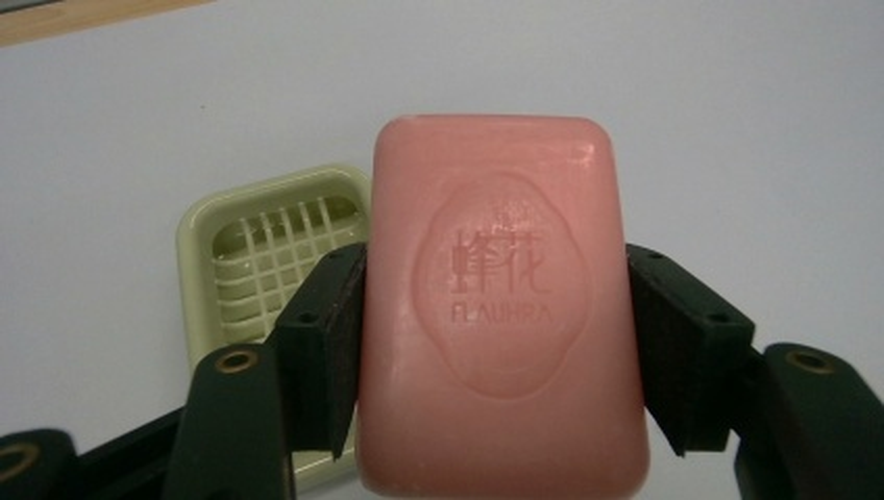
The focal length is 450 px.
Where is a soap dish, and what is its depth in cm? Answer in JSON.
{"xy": [259, 230], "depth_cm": 20.4}
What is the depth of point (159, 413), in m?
0.183
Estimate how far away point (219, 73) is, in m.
0.267
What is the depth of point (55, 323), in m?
0.197
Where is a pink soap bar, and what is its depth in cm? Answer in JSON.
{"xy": [501, 407], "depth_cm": 7.5}
